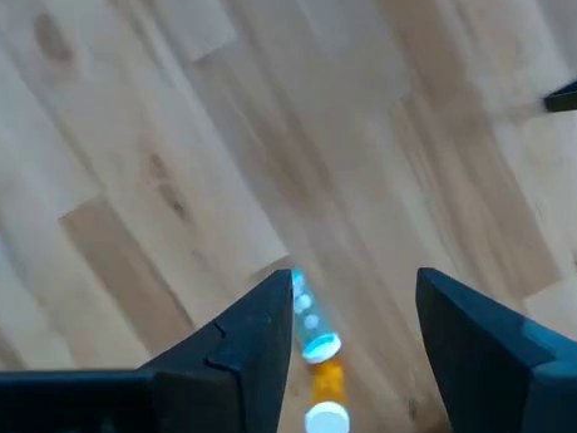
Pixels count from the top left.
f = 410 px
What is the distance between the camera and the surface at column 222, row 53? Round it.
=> 0.27 meters
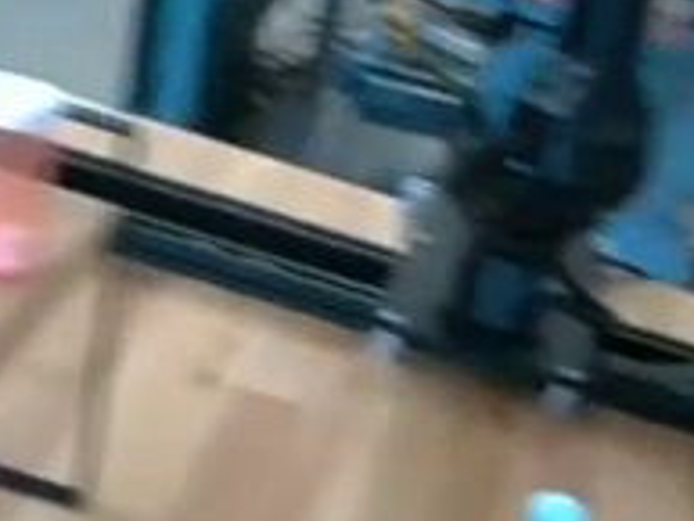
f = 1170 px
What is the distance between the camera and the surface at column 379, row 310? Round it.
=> 0.69 meters
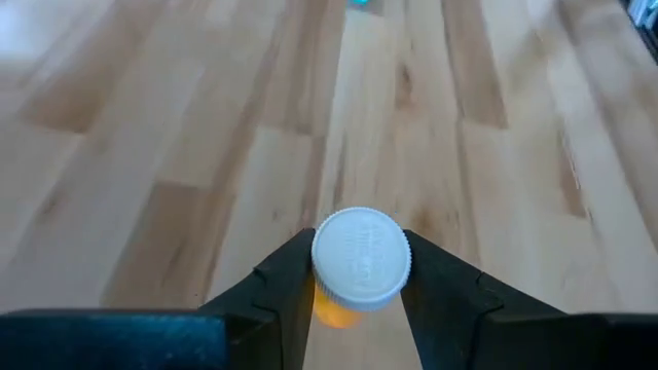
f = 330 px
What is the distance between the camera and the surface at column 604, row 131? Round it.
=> 0.27 meters
